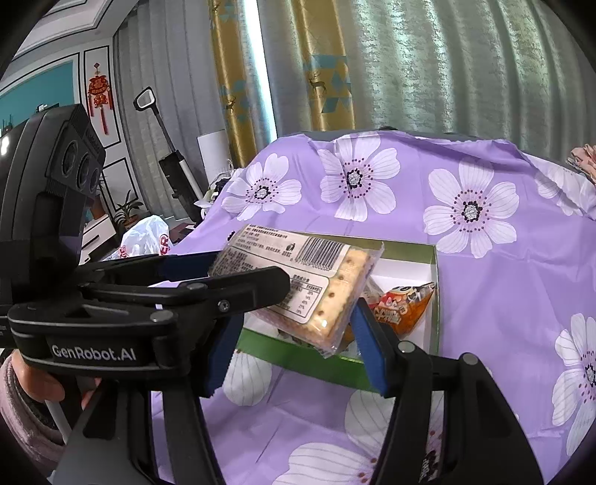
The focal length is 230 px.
Is point column 225, row 68 less than 40 cm from the camera?
1) Yes 2) No
2
How far off is point column 321, row 380 from point column 379, row 232?
1) 20 cm 2) 35 cm
2
what depth is point column 239, row 351 at
1) 56 cm 2) 14 cm 3) 28 cm 4) 7 cm
3
whats closer to the camera point column 379, row 232 or point column 106, row 222
1) point column 106, row 222 2) point column 379, row 232
2
What depth would a depth sensor at the camera report for point column 179, row 346?
1) 3 cm 2) 5 cm 3) 9 cm
2
How far away does point column 321, row 380 sit from the point where this was shot?
1) 35 cm 2) 23 cm
2
